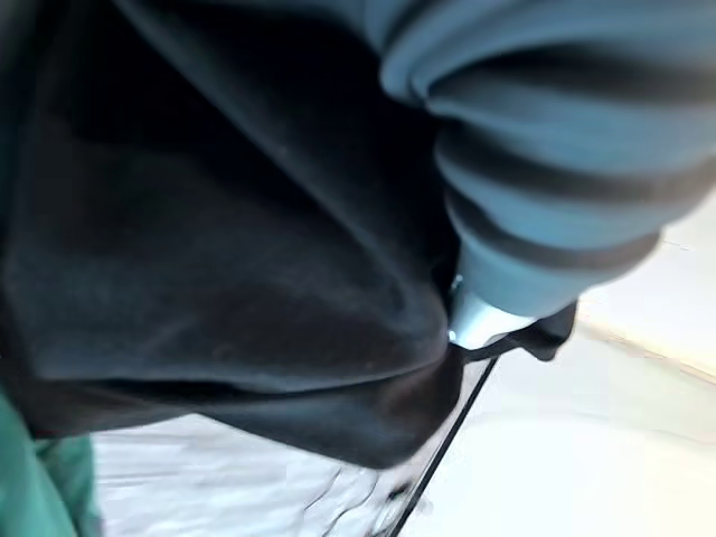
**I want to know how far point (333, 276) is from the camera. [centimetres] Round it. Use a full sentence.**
From the viewpoint of this photo, point (333, 276) is 6 cm away.

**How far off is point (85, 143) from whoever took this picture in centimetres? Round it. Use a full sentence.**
Looking through the camera, point (85, 143) is about 6 cm away.

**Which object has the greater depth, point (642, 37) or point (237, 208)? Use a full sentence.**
Comparing point (642, 37) with point (237, 208), the object at greater depth is point (237, 208).

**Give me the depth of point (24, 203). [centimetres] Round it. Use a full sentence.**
Point (24, 203) has a depth from the camera of 6 cm.

